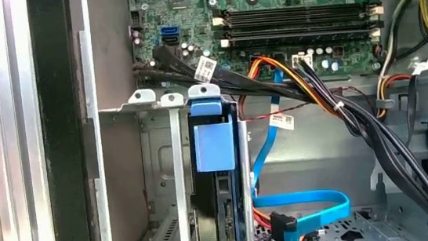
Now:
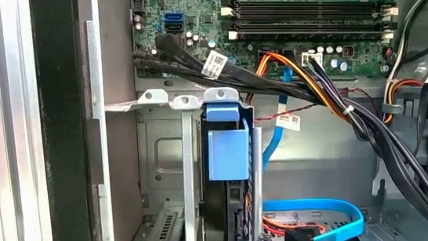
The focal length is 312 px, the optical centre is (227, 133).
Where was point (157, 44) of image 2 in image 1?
[154, 55]
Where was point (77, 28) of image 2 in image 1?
[70, 38]
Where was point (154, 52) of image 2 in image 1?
[152, 63]
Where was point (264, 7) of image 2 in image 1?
[254, 15]
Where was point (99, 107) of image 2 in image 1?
[92, 107]
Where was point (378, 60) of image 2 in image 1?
[369, 58]
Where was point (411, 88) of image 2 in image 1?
[401, 82]
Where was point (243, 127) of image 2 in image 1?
[227, 120]
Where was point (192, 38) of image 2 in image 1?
[187, 48]
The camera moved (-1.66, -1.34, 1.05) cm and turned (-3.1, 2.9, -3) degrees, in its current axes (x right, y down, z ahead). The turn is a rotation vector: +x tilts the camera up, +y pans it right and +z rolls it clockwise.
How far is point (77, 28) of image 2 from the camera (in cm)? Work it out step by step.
In image 1: (70, 38)
Lens distortion: small
With the camera's turn undone = (70, 38) rotated by (3.1, -2.9, 3) degrees = (52, 7)
Shift in x = 52 - 77 = -25 px
Pixels from centre = 52 - 227 = -175 px
Depth = (focal length * move right - pixels from centre * move ahead) / shift = (312 * (-1.66) - (-175) * 1.05) / (-25) = (-517.92 - (-183.75)) / (-25) = -334.17 / (-25) = 13.4 cm
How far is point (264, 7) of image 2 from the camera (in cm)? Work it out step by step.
In image 1: (254, 15)
Lens distortion: small
With the camera's turn undone = (254, 15) rotated by (3.1, -2.9, 3) degrees = (245, -3)
Shift in x = 245 - 264 = -19 px
Pixels from centre = 245 - 227 = 18 px
Depth = (focal length * move right - pixels from centre * move ahead) / shift = (312 * (-1.66) - 18 * 1.05) / (-19) = (-517.92 - 18.9) / (-19) = -536.82 / (-19) = 28.3 cm
